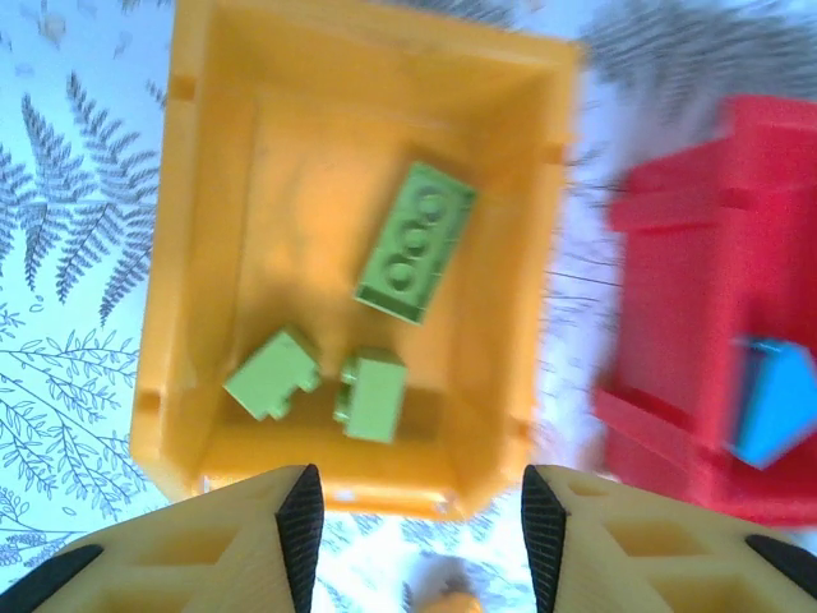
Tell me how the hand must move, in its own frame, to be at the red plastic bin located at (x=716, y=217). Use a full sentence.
It's 10.0 cm right, 2.7 cm up and 9.3 cm forward in the gripper's frame.
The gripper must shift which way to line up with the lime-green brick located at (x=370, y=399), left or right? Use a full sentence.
From the hand's current position, the lime-green brick located at (x=370, y=399) is to the left.
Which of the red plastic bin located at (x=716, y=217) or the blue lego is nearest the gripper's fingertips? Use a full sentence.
The fingertips lie closer to one of the red plastic bin and the blue lego: the red plastic bin.
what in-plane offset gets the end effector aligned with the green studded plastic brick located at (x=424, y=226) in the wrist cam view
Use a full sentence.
To center the green studded plastic brick located at (x=424, y=226) on the tool axis, the gripper moves 0.3 cm right and 0.9 cm up.
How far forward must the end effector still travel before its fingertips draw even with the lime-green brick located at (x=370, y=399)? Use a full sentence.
To be level with the lime-green brick located at (x=370, y=399), the gripper must still advance 9.1 cm.
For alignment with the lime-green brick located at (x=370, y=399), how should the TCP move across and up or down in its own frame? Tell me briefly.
The gripper should go 1.9 cm left and 4.6 cm down.
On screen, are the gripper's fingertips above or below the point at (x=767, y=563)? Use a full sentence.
In the shot, the gripper's fingertips are above the point at (x=767, y=563).
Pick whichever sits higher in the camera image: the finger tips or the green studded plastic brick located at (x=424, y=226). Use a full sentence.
The green studded plastic brick located at (x=424, y=226) is higher in the camera image.
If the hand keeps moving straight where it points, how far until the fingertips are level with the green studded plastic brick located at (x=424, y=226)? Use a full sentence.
Along the tool axis, the green studded plastic brick located at (x=424, y=226) sits beyond the tool tip by 13.9 cm.
